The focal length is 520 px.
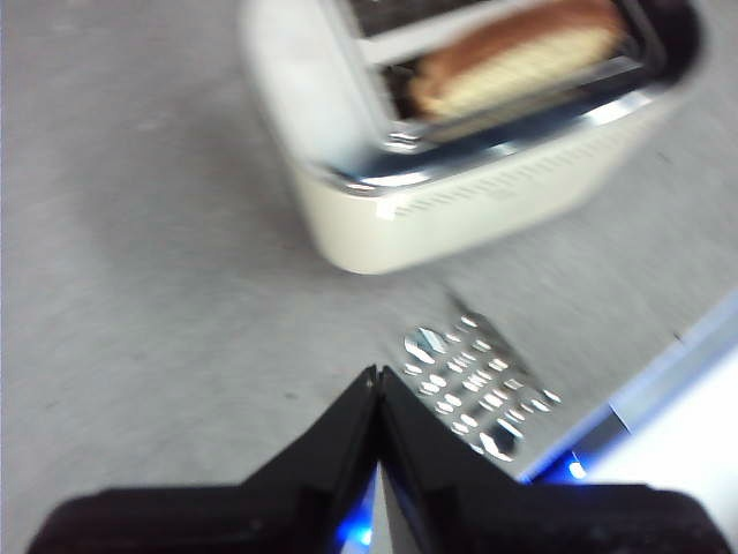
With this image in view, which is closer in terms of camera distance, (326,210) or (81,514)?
(81,514)

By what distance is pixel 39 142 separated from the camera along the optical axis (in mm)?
462

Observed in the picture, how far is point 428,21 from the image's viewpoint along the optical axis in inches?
11.56

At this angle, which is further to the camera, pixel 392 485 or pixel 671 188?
pixel 671 188

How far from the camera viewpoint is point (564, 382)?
16.58 inches

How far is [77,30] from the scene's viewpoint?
494mm

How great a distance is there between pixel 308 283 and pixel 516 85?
9.08 inches

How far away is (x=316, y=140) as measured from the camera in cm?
27.2

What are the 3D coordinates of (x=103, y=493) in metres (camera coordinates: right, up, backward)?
(-0.030, -0.023, -0.057)

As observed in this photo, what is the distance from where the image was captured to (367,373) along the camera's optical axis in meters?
0.124

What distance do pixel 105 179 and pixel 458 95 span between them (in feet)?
1.097

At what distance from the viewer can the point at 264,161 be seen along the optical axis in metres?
0.464

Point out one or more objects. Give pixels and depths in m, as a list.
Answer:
- rack (473, 374): 0.420 m
- toaster (461, 207): 0.328 m

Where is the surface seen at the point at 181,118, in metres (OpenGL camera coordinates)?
(-0.176, 0.143, -0.473)

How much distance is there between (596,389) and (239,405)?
0.928 feet

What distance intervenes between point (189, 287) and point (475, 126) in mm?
273

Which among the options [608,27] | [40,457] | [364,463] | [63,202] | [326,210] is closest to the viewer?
[364,463]

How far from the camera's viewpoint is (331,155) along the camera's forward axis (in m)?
0.270
